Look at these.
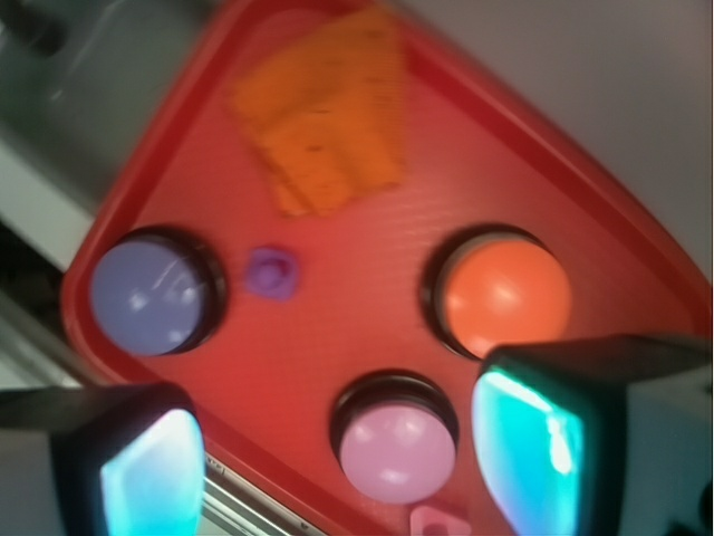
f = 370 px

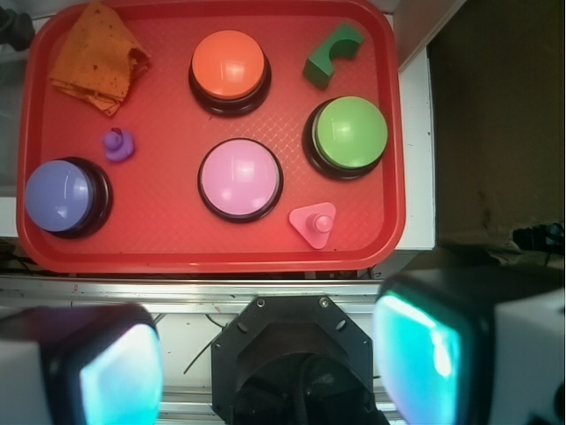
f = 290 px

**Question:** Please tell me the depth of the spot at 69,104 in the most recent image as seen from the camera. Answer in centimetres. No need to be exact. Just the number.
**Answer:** 30

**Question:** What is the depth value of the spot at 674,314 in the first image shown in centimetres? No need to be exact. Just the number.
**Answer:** 23

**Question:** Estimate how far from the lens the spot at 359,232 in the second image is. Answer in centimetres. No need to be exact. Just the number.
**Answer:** 30

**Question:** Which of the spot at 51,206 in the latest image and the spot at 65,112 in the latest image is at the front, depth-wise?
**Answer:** spot at 51,206 in the latest image

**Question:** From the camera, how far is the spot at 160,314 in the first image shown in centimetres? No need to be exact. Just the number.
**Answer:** 20

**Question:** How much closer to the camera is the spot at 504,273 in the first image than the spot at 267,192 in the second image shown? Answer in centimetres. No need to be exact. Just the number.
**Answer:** 8

